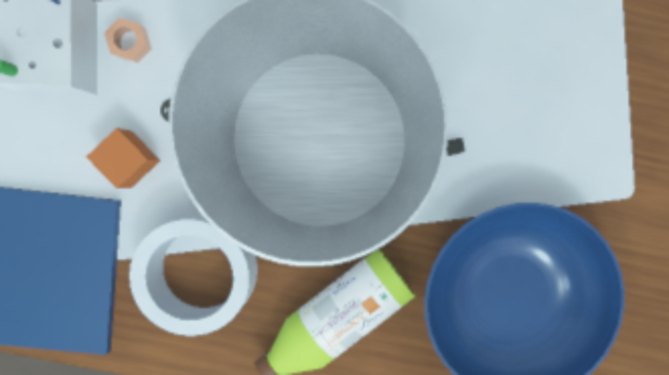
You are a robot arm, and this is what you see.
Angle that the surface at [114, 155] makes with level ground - 0°
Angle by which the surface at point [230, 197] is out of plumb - 5°
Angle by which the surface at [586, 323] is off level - 48°
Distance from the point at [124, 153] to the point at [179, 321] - 15 cm
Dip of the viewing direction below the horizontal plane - 88°
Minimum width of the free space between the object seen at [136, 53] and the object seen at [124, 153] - 6 cm
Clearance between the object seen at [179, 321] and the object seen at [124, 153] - 5 cm
